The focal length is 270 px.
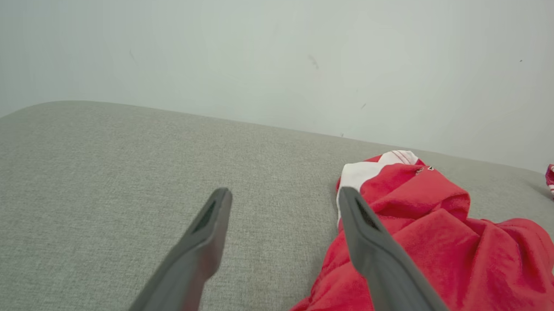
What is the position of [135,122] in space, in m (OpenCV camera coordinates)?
(-0.194, -0.045, 0.365)

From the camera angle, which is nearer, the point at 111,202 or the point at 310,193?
the point at 111,202

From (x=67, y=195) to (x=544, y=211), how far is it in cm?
57.2

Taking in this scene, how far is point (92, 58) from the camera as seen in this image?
0.616 metres

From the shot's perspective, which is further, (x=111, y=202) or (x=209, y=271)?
(x=111, y=202)

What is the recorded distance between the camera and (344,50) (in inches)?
24.93

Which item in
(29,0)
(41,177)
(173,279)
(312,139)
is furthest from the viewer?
(29,0)

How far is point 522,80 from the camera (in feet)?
2.283

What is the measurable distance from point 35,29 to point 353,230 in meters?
0.814

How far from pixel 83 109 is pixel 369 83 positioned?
23.67 inches

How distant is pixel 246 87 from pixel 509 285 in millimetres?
597

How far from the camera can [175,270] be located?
0.069 metres

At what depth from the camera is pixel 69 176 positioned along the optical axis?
0.246 meters

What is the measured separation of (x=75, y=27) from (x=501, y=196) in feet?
2.830

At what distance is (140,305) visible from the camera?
6.0cm

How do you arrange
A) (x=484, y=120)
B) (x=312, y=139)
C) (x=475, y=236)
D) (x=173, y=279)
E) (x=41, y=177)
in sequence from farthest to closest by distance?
(x=484, y=120) > (x=312, y=139) > (x=41, y=177) > (x=475, y=236) > (x=173, y=279)

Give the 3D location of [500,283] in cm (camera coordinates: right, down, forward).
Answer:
(15.9, 9.1, 18.4)

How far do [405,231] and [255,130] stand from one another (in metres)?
0.271

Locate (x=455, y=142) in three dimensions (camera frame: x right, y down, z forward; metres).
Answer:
(0.519, -0.037, 0.780)

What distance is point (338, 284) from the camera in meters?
0.148

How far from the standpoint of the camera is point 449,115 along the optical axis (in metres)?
0.737

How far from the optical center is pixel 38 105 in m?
0.384

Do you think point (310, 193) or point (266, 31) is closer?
point (310, 193)
